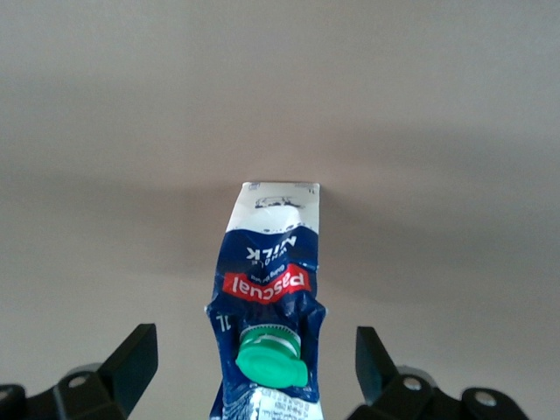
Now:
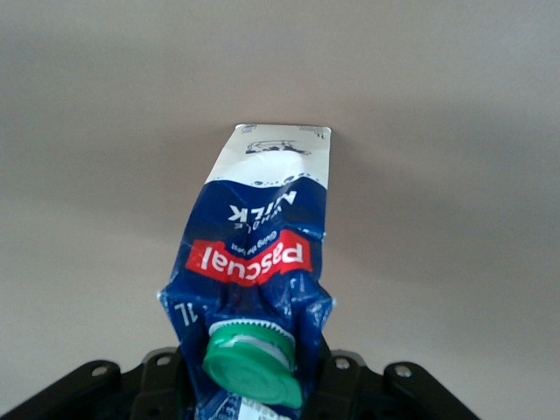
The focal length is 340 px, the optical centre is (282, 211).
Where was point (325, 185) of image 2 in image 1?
[317, 231]
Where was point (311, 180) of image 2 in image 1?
[306, 228]
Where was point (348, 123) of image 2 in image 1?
[334, 179]
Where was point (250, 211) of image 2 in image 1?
[262, 251]
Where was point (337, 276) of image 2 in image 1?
[330, 305]
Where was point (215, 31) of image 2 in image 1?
[227, 112]
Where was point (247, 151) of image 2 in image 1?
[256, 206]
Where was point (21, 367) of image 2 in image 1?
hidden
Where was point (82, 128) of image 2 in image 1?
[116, 187]
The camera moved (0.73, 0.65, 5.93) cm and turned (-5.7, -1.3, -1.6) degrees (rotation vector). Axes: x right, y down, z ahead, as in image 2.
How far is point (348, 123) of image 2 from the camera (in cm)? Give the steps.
In image 1: (334, 179)
Lens distortion: small
Without the rotation = (334, 179) rotated by (5.7, 1.3, 1.6) degrees = (344, 146)
Disparity in y = 146 - 123 = 23 px
Pixels from centre = 146 - 211 = -65 px
Depth = (focal length * move down - pixels from centre * move ahead) / disparity = (340 * 0.65 - (-65) * 5.93) / 23 = (221 - (-385.45)) / 23 = 606.45 / 23 = 26.4 cm
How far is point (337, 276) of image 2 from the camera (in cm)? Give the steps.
In image 1: (330, 305)
Lens distortion: small
Without the rotation = (330, 305) rotated by (5.7, 1.3, 1.6) degrees = (335, 271)
Disparity in y = 271 - 276 = -5 px, too small to triangulate
Depth by eye ≈ 32.7 cm
